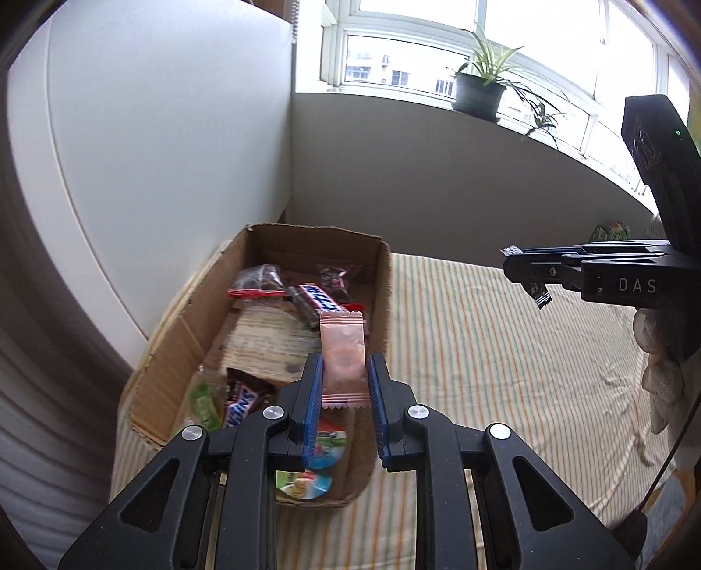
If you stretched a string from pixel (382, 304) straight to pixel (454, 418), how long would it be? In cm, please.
Somewhere around 12.5 cm.

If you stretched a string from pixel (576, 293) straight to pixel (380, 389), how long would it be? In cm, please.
Somewhere around 46.8 cm.

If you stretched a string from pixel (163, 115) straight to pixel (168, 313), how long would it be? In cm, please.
Somewhere around 21.9 cm.

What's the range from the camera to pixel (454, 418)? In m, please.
The camera is 0.209 m from pixel (454, 418).

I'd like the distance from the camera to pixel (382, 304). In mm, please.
It's roughly 236 mm from the lens.

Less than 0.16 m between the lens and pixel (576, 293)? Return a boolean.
False

